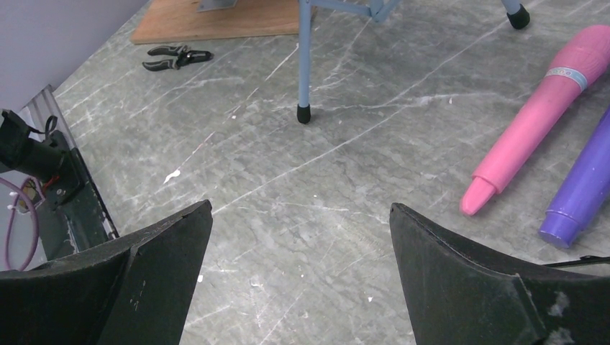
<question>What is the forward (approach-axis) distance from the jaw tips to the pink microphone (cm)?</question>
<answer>~19.5 centimeters</answer>
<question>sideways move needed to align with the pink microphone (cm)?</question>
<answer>Right: 27.0 centimeters</answer>
